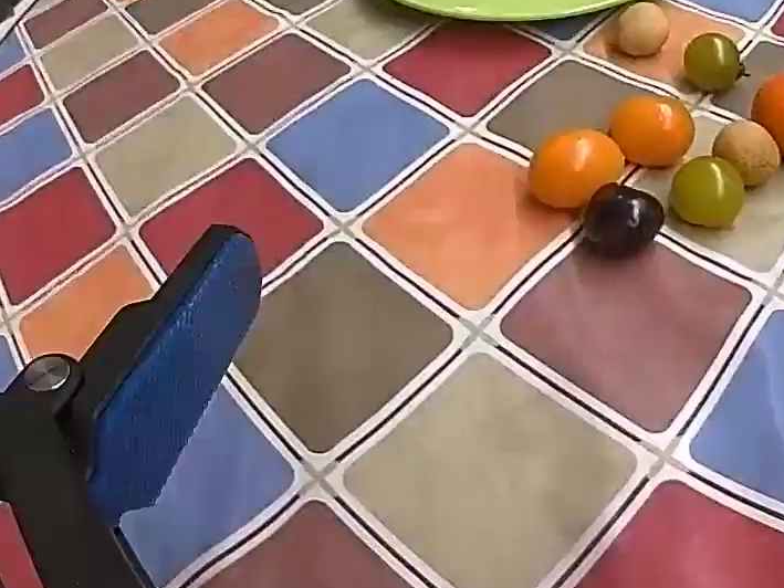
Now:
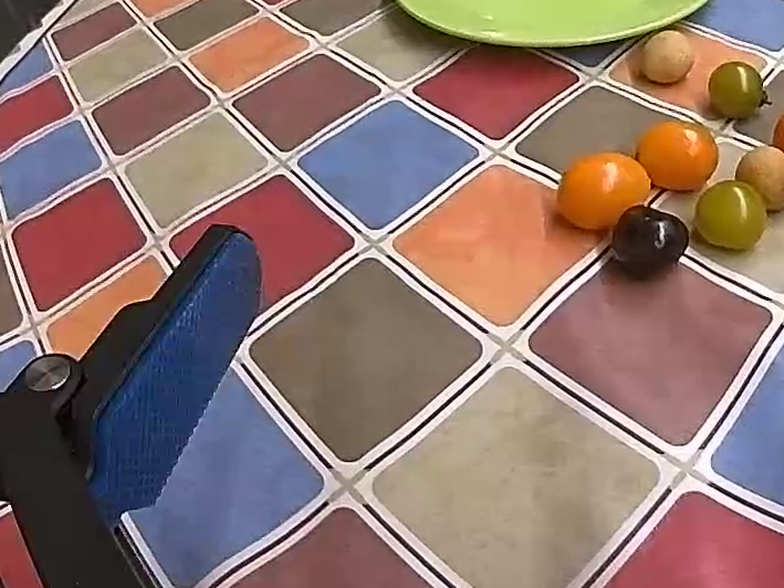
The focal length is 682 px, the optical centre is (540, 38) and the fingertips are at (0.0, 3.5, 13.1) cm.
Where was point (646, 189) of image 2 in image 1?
[619, 166]
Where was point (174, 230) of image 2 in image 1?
[143, 218]
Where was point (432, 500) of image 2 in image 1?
[405, 491]
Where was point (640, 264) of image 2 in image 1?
[614, 244]
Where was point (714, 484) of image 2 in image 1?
[694, 472]
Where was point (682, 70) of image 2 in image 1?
[657, 42]
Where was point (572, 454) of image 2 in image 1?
[547, 442]
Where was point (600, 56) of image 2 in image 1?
[574, 30]
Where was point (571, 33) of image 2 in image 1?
[544, 7]
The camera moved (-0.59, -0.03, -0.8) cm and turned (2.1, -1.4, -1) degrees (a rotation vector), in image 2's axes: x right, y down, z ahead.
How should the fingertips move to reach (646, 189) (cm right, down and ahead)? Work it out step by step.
Match in image 1: (619, 166)
Lens distortion: too large to triangulate
Estimated depth ~ 26.7 cm
Right of the camera ~ 4.2 cm
Down from the camera ~ 6.1 cm
From the fingertips = (right, down, depth) - fingertips = (4.2, 6.1, 26.7) - (0.0, 3.5, 13.1) = (4.2, 2.6, 13.6) cm
Is that point where the fingertips would close? no
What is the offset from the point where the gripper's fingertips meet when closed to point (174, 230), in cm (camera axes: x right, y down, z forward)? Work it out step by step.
Match in image 1: (143, 218)
Lens distortion: too large to triangulate
Estimated depth ~ 27.2 cm
Right of the camera ~ -16.8 cm
Down from the camera ~ 8.8 cm
From the fingertips = (right, down, depth) - fingertips = (-16.8, 8.8, 27.2) - (0.0, 3.5, 13.1) = (-16.8, 5.3, 14.1) cm
Is that point where the fingertips would close? no
